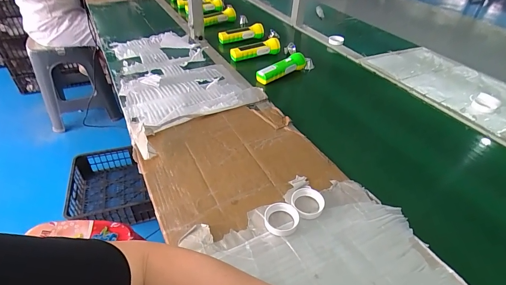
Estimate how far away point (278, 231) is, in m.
0.463
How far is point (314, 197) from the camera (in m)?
0.483
